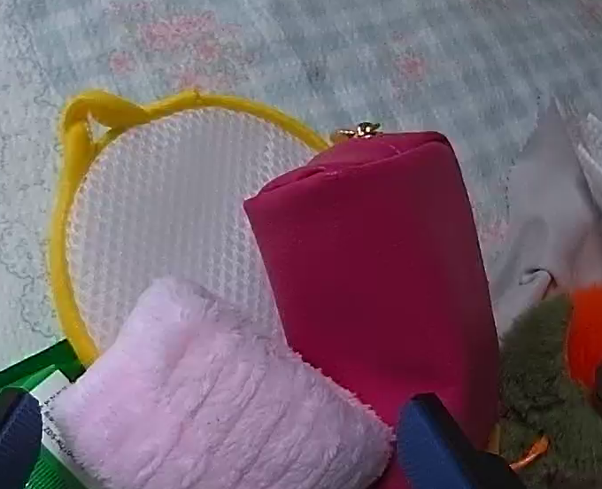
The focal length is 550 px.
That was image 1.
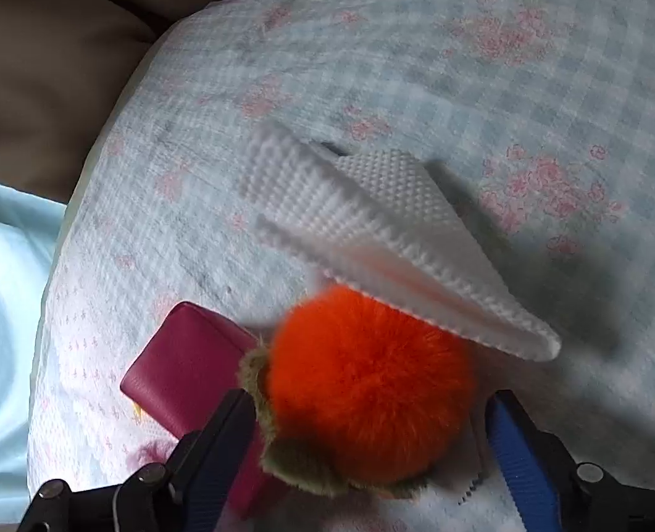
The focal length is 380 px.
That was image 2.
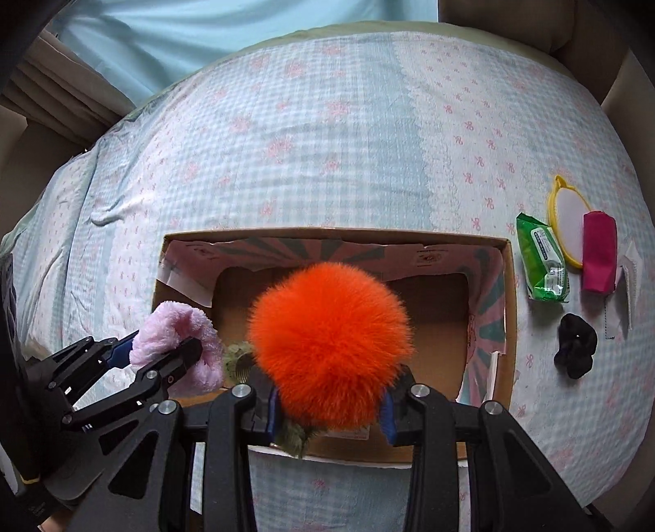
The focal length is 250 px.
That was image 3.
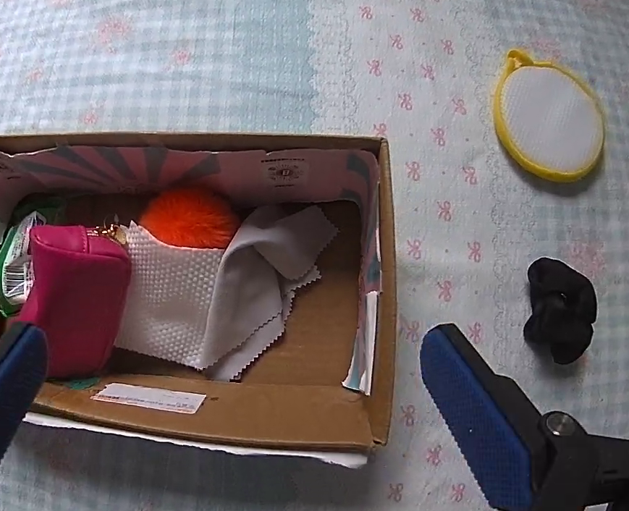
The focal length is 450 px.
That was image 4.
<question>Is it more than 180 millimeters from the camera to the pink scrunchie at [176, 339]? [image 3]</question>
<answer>no</answer>
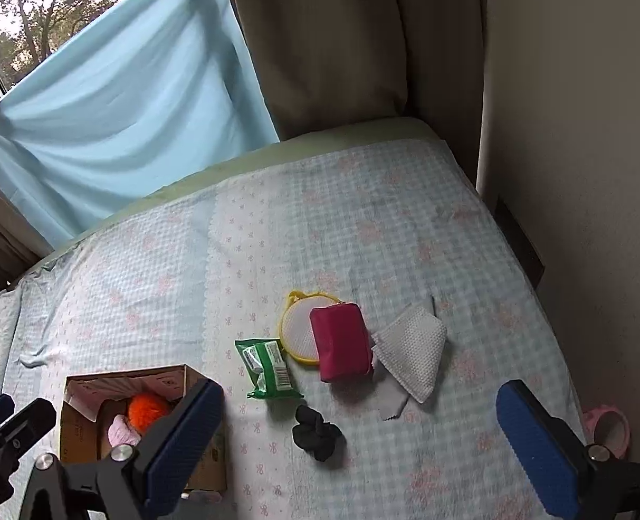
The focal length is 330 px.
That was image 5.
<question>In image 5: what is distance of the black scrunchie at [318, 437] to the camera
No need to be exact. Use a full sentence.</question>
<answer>The black scrunchie at [318, 437] has a depth from the camera of 347 millimeters.</answer>
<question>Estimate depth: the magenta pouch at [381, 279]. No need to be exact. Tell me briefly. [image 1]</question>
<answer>The depth of the magenta pouch at [381, 279] is 135 millimeters.</answer>
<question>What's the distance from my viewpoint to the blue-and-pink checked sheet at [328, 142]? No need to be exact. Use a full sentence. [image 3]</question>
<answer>The blue-and-pink checked sheet at [328, 142] lies at roughly 304 millimeters from the camera.</answer>
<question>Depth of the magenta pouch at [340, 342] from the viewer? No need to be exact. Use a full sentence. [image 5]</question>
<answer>From where the picture was taken, the magenta pouch at [340, 342] is about 402 millimeters away.</answer>
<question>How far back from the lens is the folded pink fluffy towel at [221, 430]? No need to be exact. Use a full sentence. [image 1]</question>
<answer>Looking through the camera, the folded pink fluffy towel at [221, 430] is about 111 millimeters away.</answer>
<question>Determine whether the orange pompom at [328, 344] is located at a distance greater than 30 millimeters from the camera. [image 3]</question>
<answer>yes</answer>
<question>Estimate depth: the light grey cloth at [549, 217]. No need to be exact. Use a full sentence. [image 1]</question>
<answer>The distance from the camera to the light grey cloth at [549, 217] comes out to 222 millimeters.</answer>
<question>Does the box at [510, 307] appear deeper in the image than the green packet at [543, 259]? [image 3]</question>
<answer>no</answer>
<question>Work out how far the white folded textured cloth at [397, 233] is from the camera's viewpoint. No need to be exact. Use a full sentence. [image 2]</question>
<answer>As far as I can tell, the white folded textured cloth at [397, 233] is 95 millimeters from the camera.</answer>
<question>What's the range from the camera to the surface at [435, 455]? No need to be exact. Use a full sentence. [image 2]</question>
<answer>The distance between the lens and the surface at [435, 455] is 110 millimeters.</answer>
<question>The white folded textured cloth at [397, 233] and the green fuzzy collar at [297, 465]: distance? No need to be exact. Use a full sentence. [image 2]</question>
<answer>A straight line from the white folded textured cloth at [397, 233] to the green fuzzy collar at [297, 465] would be 76 millimeters long.</answer>
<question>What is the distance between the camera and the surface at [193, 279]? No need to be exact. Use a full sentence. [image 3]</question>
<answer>The estimated depth of the surface at [193, 279] from the camera is 253 millimeters.</answer>
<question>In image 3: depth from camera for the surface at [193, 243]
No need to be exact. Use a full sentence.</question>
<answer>From where the picture was taken, the surface at [193, 243] is about 226 millimeters away.</answer>
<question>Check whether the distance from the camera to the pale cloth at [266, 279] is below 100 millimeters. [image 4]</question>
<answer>no</answer>
